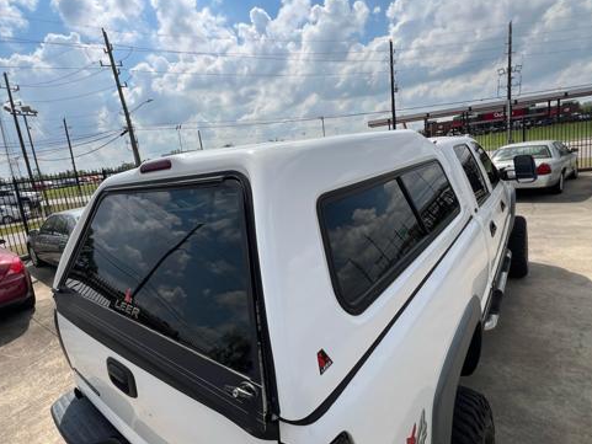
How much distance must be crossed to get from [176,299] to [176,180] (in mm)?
463

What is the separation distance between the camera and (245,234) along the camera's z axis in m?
1.10

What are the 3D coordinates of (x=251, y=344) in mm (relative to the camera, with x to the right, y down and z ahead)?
(-132, 354, 1046)

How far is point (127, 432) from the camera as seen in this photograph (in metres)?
1.52

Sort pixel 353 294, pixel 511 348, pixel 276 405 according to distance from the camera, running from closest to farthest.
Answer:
pixel 276 405 < pixel 353 294 < pixel 511 348

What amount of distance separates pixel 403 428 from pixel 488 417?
935 mm

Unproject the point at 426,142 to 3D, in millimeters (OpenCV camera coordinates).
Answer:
(867, -540, 2450)

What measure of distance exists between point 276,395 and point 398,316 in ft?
2.02

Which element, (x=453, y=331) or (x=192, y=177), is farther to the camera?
(x=453, y=331)

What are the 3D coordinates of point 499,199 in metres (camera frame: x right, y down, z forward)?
(2.04, -0.23, 3.76)

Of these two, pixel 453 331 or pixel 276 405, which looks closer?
pixel 276 405

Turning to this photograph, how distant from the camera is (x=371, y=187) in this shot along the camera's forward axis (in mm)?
1570

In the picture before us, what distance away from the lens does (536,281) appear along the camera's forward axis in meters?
4.80

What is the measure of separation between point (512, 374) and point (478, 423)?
1.57 meters

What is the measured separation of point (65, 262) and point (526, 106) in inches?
1727

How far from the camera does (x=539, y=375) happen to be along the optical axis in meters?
2.97

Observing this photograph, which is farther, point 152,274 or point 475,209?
point 475,209

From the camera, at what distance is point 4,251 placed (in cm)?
500

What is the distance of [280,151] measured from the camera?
3.78ft

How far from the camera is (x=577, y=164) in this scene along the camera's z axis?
1454 cm

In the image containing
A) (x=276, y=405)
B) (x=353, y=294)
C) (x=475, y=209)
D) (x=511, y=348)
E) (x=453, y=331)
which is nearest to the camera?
(x=276, y=405)

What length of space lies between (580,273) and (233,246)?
17.7ft

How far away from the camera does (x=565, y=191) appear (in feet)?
34.8
